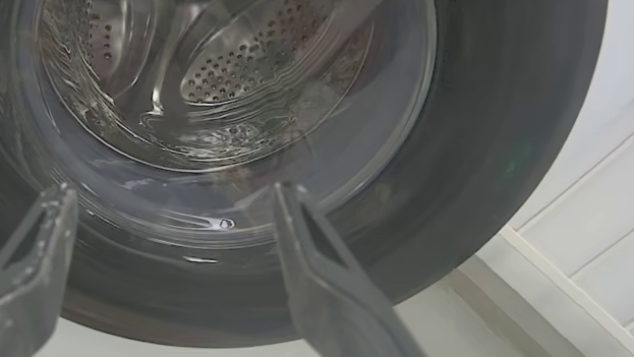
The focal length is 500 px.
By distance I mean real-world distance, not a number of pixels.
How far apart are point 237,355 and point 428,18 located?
41.5 cm

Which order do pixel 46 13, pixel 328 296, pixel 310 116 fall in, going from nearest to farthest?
pixel 328 296
pixel 46 13
pixel 310 116

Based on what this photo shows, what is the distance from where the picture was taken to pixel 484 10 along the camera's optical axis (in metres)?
0.364

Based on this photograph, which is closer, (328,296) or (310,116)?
(328,296)

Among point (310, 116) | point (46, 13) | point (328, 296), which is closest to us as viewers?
point (328, 296)

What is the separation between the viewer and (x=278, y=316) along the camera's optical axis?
0.460m

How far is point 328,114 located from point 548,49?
0.164 m

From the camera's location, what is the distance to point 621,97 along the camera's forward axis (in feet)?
1.544

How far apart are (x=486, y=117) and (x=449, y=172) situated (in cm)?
5.0

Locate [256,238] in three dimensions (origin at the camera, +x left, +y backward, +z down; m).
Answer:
(0.054, -0.453, 0.054)

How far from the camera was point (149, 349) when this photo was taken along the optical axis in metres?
0.545

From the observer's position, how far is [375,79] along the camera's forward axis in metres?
0.424

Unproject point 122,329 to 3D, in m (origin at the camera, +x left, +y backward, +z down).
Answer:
(0.178, -0.442, 0.143)

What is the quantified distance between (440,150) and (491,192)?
0.172 ft

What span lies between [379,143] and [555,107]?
0.400 feet

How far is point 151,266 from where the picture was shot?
0.437m

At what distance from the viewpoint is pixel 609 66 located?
0.451 m

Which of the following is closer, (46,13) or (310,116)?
(46,13)

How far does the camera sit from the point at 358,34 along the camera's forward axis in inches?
16.13

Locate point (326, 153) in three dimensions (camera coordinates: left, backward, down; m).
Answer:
(-0.007, -0.459, -0.023)

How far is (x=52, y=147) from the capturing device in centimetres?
38.6

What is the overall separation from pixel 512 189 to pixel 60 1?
0.375 meters
